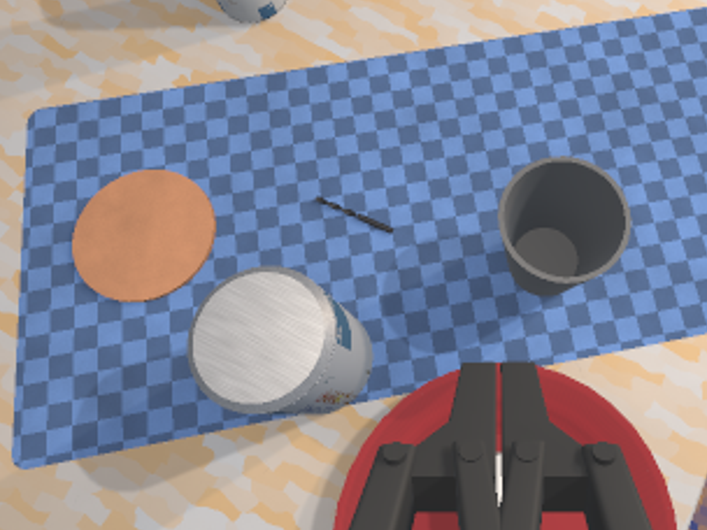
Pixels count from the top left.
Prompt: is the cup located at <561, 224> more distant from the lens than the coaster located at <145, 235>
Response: no

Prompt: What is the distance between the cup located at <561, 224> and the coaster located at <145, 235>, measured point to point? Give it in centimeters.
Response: 27.6 centimeters

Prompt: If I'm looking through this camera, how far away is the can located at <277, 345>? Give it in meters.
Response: 0.291 meters

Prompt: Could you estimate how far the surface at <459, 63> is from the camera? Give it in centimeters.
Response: 44.3 centimeters

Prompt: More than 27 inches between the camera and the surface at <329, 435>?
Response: no

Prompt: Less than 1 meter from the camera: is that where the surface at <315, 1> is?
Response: yes

